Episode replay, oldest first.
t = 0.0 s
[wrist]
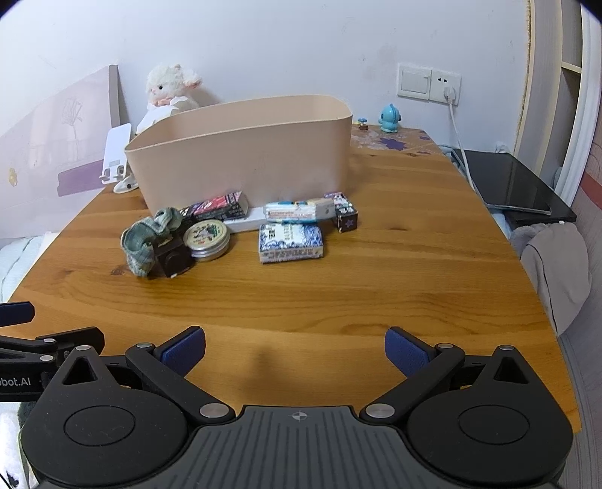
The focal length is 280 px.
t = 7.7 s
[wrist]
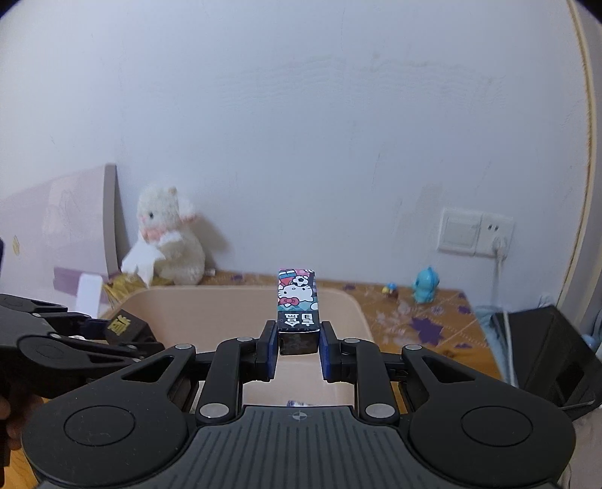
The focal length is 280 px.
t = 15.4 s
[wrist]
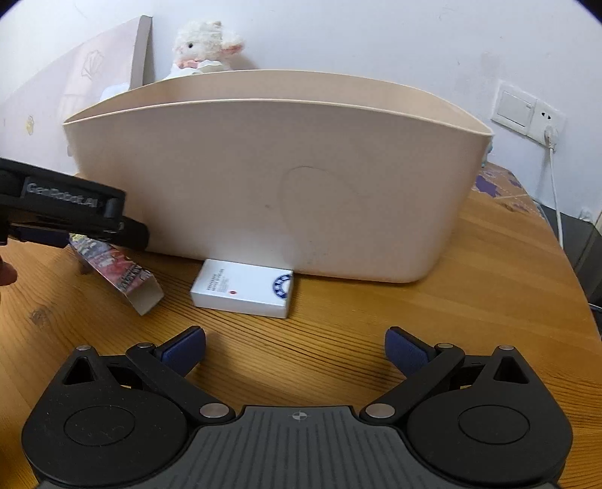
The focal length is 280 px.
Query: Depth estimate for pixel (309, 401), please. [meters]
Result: That's 0.130m.
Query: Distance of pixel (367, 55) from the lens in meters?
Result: 0.400m from the camera.
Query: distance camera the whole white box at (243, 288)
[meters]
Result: I'd say 0.163m.
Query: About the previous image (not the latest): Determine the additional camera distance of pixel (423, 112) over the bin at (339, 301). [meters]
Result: Around 0.097m deeper.
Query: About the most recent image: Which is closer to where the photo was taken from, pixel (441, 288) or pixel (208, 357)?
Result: pixel (208, 357)
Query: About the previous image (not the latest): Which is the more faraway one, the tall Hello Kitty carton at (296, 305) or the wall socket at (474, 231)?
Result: The wall socket is farther.
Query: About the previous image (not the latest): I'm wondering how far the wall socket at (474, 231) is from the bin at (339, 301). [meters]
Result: About 0.358m, straight-line.
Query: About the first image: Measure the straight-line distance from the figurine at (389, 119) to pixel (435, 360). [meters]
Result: Roughly 0.638m in a straight line.
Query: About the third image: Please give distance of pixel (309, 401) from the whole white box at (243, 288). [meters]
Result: Roughly 0.075m in a straight line.
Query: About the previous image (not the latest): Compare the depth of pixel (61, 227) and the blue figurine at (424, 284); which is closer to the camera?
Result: The blue figurine at (424, 284) is nearer.
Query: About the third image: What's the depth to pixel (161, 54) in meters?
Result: Somewhere near 0.478m.
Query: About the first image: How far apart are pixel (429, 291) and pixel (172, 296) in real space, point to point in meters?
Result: It's about 0.248m.
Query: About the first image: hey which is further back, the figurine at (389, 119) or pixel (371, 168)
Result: The figurine at (389, 119), it's more distant.
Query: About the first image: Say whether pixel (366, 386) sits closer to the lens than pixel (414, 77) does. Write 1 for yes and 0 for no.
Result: 1
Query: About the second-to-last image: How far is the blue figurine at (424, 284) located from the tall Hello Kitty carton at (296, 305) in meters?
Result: Best guess: 0.422m.
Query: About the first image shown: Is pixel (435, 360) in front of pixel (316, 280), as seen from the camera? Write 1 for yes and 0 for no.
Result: 1
